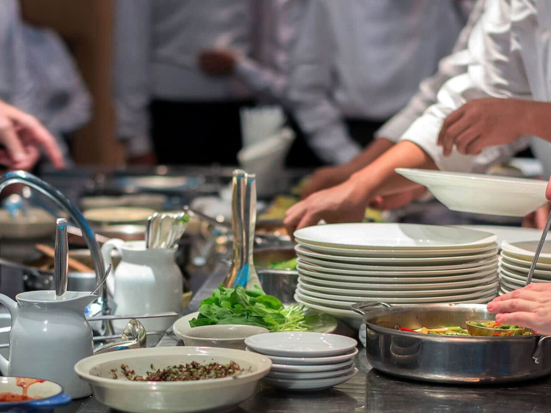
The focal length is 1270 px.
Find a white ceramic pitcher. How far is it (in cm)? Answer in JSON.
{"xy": [43, 336], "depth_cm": 152.6}
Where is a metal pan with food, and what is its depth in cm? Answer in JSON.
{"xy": [452, 349], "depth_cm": 156.0}
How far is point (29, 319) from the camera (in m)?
1.539
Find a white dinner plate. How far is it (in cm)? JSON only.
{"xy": [393, 236], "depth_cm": 196.4}
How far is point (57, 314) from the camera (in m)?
1.536
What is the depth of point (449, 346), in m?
1.560
